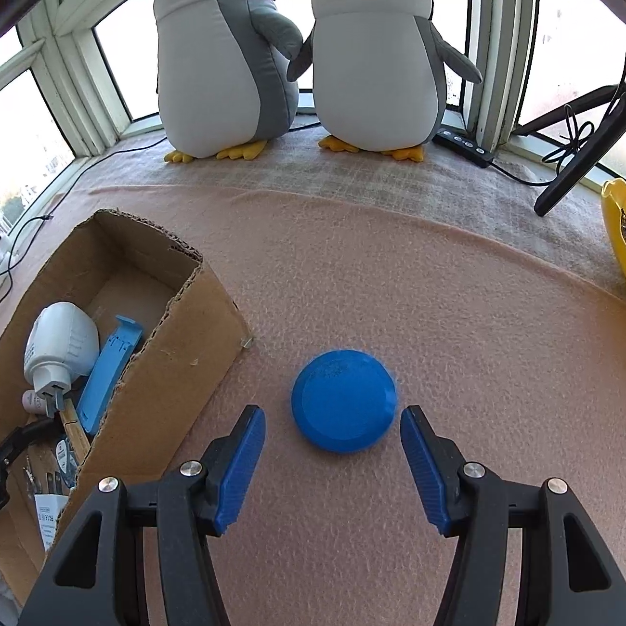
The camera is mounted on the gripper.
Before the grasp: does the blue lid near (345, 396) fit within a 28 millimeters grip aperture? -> No.
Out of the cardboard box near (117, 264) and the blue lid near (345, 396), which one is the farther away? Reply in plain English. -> Between the blue lid near (345, 396) and the cardboard box near (117, 264), the one that lies farther from the camera is the cardboard box.
